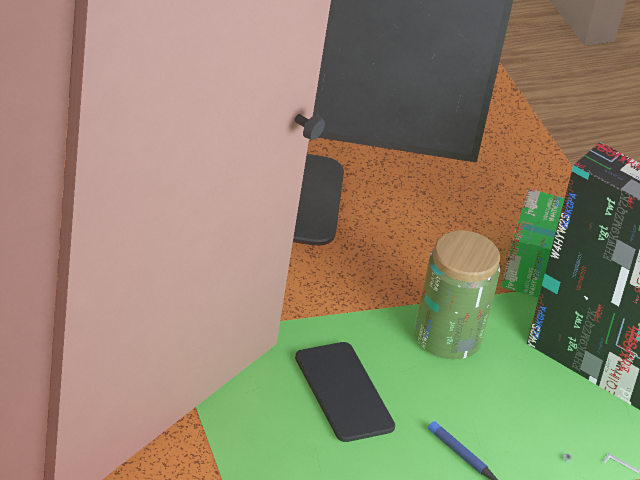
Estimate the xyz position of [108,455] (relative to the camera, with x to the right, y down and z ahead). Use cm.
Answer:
(-22.9, 23.3, 239.2)

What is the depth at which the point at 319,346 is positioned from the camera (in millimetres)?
2602

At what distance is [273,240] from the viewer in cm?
245.7

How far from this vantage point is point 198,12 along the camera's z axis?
6.816 feet

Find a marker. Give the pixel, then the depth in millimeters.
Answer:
(461,450), 2500 millimeters

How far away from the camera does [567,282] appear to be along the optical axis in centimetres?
257.2

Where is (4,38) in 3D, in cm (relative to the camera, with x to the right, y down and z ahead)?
(-27.5, -17.6, 192.8)

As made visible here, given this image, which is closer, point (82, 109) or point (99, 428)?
point (82, 109)

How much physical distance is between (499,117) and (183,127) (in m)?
0.915

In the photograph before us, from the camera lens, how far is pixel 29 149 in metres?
2.020

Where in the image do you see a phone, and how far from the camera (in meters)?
(345, 392), 2.550 meters

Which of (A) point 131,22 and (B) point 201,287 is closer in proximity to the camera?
(A) point 131,22

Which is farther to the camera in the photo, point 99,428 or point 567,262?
point 567,262

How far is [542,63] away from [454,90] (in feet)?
5.389

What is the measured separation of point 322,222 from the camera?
277.0cm

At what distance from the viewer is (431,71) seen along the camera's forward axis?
2658 millimetres

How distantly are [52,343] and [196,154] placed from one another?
9.31 inches

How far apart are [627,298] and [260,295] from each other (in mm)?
419

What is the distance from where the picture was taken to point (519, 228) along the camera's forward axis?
2.699 metres
